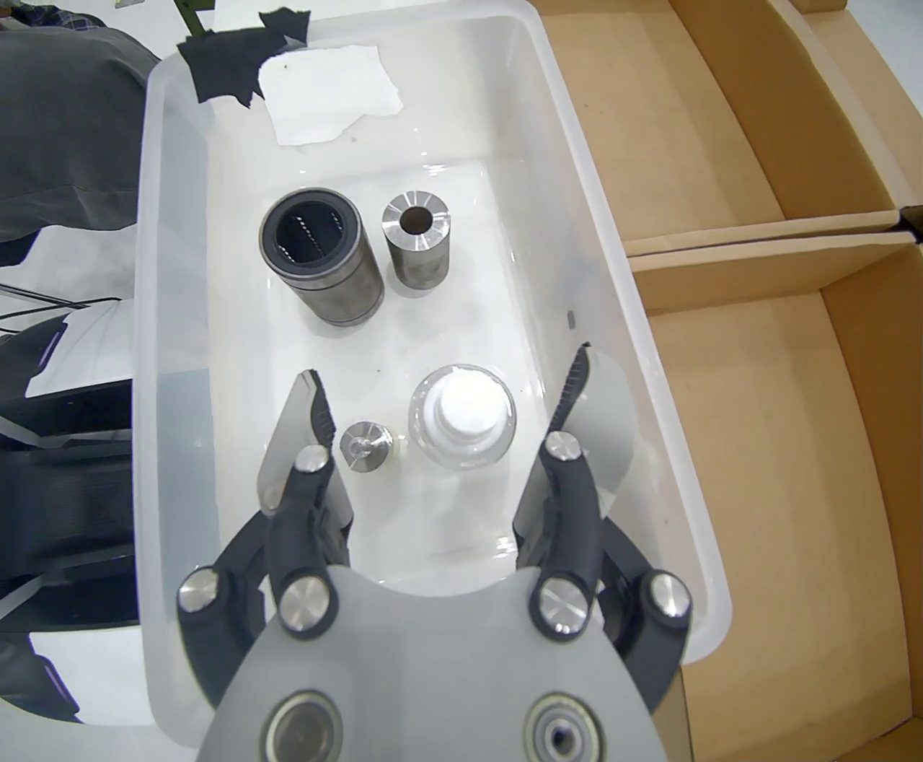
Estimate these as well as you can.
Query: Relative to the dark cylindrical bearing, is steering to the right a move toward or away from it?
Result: away from
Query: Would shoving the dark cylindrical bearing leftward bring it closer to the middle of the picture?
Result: no
